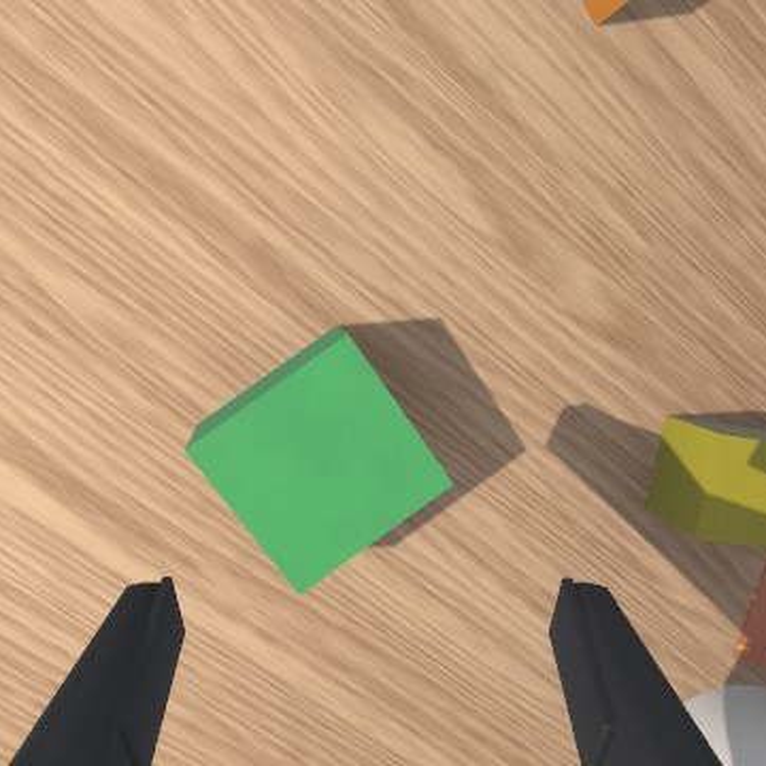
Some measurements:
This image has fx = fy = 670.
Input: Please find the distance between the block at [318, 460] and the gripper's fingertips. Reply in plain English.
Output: 83 mm in a straight line.
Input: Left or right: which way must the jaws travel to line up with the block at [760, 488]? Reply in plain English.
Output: It's right for the block at [760, 488].
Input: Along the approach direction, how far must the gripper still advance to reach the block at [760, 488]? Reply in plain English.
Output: 89 mm forward.
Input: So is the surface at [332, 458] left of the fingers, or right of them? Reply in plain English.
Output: I'm going with left.
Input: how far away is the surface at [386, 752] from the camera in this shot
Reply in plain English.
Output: 246 mm from the camera.
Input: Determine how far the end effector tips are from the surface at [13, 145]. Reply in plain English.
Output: Distance is 173 mm.
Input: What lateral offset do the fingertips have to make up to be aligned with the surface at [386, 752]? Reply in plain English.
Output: About 6 mm to the right, I think.
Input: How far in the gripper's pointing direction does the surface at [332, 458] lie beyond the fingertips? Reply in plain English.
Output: Roughly 75 mm.
